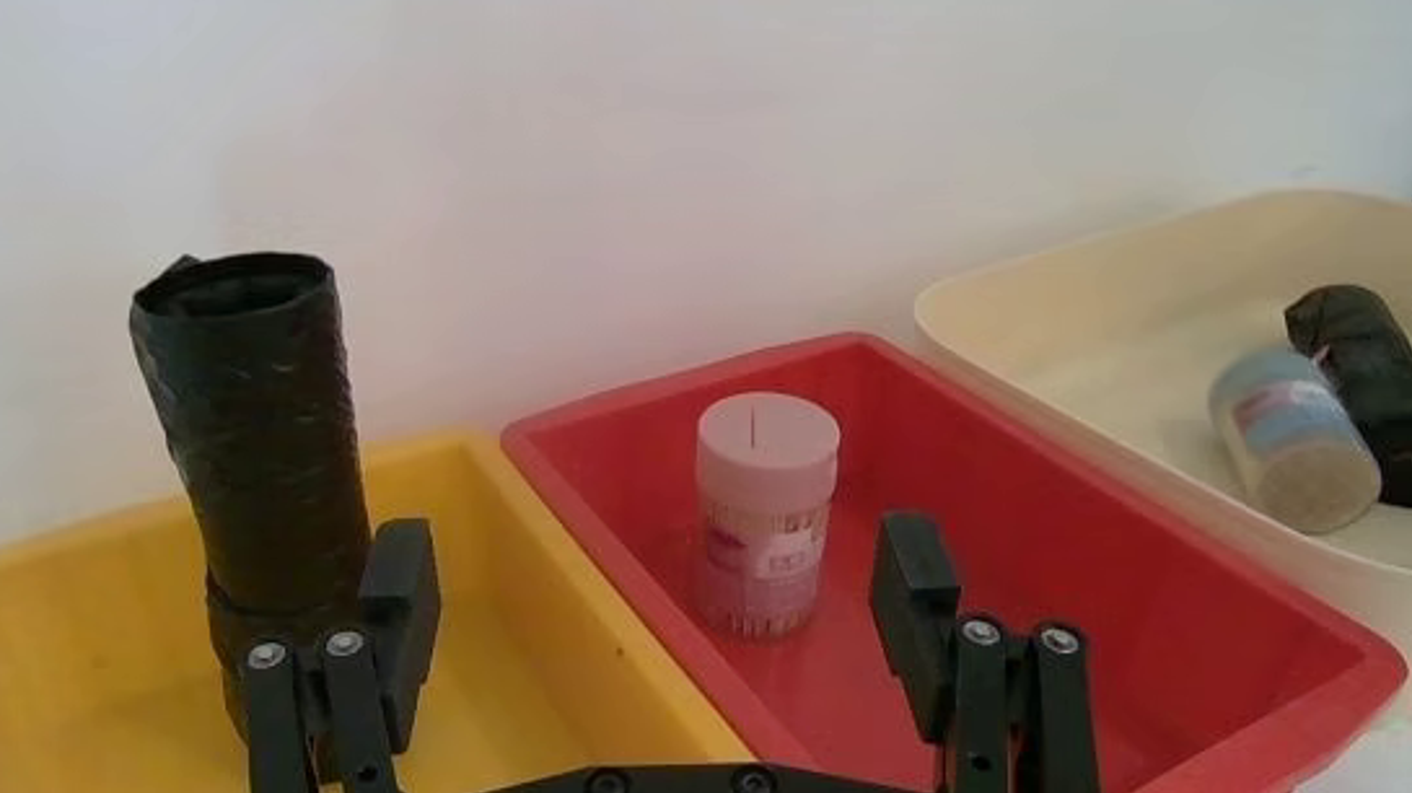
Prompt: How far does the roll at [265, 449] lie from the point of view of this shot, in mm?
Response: 258

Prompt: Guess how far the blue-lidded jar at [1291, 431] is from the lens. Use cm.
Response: 47.2

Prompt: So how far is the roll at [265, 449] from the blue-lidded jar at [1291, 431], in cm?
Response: 45.7

